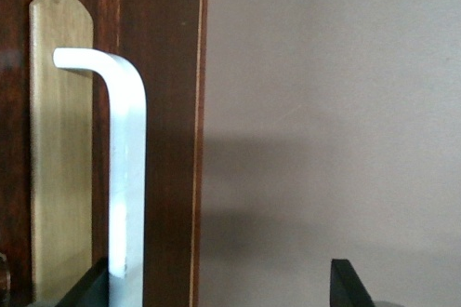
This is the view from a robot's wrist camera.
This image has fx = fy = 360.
the light-wood plate near (x=60, y=146) distance to camera	141 millimeters.
left or right the light-wood plate near (x=60, y=146)	Left.
